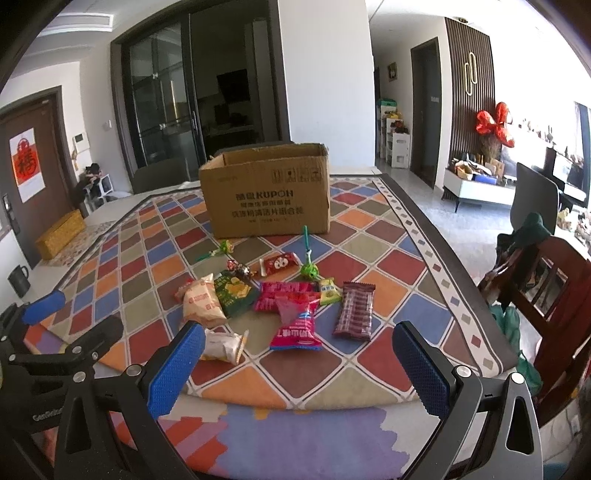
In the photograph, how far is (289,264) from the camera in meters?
0.352

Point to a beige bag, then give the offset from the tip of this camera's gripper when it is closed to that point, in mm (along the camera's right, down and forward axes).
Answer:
[201,301], offset (-125, 24, 140)

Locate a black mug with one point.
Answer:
(19,281)

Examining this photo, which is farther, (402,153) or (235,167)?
(402,153)

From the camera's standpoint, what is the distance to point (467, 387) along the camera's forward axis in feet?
0.165

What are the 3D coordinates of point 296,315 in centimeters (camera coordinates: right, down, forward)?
(-0.2, 6.8, 24.6)

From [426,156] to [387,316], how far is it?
3534 millimetres

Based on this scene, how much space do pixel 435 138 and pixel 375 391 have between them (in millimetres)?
3442

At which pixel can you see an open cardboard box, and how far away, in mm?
(266, 192), 379 mm

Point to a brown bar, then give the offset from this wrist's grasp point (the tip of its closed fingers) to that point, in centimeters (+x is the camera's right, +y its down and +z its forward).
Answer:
[355, 310], offset (6.8, 3.2, 13.9)

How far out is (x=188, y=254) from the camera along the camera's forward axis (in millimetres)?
417

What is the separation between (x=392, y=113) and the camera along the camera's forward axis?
3.203 meters

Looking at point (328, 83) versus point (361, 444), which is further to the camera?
point (328, 83)

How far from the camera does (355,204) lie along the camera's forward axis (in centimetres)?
53.1

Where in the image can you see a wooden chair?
[547, 281]

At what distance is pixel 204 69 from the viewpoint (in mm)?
2500

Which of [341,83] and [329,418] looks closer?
[329,418]

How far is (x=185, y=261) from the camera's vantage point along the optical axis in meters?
0.398

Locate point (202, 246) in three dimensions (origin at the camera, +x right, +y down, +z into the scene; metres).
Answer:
(-0.195, -0.015, 0.433)

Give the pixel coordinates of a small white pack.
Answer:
[222,343]

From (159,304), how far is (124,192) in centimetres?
214.5

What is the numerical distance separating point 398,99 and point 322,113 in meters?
2.896

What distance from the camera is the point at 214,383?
0.655ft
